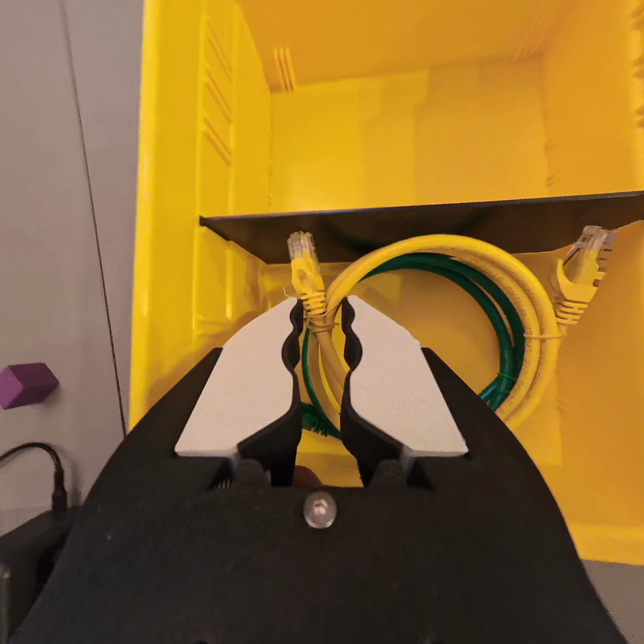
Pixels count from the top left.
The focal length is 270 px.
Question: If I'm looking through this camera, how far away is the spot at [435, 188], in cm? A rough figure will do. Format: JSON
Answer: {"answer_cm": 18}

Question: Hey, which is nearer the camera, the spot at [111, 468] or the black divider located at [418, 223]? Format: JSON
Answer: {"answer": "spot at [111, 468]"}

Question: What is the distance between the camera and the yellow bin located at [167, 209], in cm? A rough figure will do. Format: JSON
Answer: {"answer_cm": 10}

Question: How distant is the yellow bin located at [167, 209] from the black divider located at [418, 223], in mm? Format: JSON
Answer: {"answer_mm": 104}

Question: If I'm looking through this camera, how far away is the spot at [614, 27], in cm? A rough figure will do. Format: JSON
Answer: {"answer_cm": 13}

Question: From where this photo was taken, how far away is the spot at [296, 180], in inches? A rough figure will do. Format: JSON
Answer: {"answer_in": 8}

